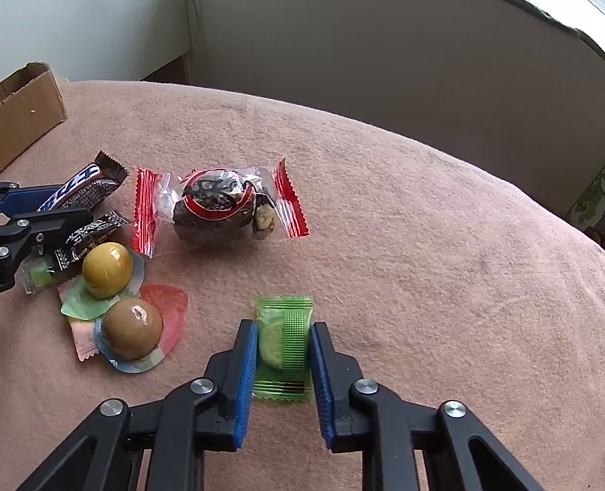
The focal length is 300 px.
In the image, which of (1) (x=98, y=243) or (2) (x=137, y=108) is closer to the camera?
(1) (x=98, y=243)

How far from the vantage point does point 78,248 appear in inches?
4.82

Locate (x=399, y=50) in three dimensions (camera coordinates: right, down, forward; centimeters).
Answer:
(20.3, -39.3, 47.9)

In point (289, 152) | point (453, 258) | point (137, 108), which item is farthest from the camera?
point (137, 108)

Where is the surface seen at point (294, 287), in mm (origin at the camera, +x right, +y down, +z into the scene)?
(-4, 20, 138)

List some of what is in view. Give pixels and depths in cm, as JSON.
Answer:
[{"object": "green wrapped sweet", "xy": [283, 348], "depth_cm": 11.4}]

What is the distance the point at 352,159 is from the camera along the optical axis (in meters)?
0.192

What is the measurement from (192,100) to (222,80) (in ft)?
1.859

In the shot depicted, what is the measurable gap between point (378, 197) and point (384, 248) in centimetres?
3.7

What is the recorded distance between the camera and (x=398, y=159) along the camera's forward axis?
0.197 m

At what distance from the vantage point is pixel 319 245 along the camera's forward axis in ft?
0.498

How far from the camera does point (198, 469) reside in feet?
0.154

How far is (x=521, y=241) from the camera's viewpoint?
168mm

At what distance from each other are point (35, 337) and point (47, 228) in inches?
2.35

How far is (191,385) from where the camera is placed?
0.072 meters

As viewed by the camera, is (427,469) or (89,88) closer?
(427,469)

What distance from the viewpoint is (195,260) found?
0.461 ft

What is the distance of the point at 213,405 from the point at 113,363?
0.069 m
